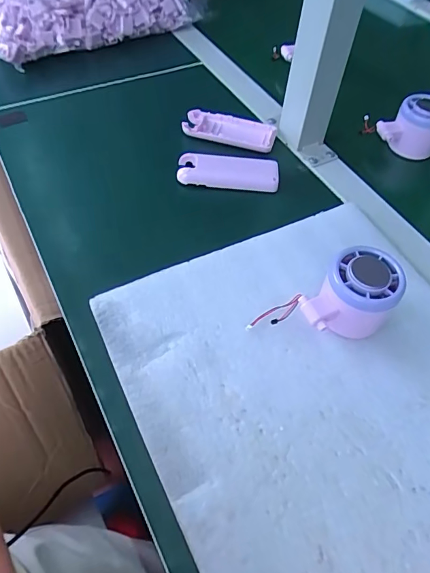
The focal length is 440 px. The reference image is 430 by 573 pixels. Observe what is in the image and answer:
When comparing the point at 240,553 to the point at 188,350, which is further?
the point at 188,350

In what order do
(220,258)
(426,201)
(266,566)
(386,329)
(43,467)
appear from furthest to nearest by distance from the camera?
(426,201) > (43,467) > (220,258) > (386,329) > (266,566)

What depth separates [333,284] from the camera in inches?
13.17

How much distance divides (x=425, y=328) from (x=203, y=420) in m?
0.20

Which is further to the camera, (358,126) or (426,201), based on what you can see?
(426,201)

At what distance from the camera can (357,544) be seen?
0.903 ft

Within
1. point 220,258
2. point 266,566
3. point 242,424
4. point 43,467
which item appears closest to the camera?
point 266,566

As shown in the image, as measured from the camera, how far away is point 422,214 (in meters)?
0.88

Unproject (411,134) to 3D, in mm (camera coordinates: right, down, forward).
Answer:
(222, -172, 490)

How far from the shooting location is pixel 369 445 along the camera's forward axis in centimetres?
30.8

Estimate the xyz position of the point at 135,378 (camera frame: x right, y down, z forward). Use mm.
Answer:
(-59, 68, 331)

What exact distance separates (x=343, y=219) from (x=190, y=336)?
0.19m

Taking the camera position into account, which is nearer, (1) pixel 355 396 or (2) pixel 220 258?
(1) pixel 355 396

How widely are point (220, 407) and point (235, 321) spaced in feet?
0.23

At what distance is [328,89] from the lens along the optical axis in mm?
448

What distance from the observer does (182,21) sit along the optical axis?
63.2 centimetres

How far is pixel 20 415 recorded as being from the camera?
1.511ft

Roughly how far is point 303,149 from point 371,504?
36.0 cm

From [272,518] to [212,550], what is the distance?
41 mm

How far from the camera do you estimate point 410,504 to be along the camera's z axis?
0.29 metres

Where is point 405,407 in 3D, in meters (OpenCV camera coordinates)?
(0.138, 0.087, 0.323)

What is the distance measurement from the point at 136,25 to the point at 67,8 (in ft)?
0.32

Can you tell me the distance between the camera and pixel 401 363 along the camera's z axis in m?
0.34
